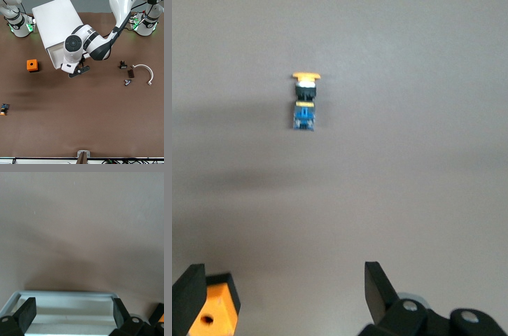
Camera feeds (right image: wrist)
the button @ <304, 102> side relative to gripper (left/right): right
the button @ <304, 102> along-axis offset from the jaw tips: 8.7 inches
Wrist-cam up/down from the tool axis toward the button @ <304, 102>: up
